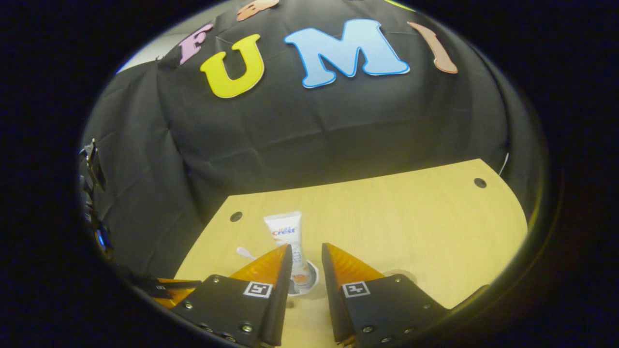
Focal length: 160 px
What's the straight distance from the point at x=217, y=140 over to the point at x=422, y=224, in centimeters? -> roughly 74.2cm
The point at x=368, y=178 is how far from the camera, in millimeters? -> roughly 501mm
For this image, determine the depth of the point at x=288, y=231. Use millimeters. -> roughly 158mm
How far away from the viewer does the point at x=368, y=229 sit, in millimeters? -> roughly 315mm
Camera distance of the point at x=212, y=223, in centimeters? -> roughly 46.5cm
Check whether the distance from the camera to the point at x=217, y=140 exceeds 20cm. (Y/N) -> Y
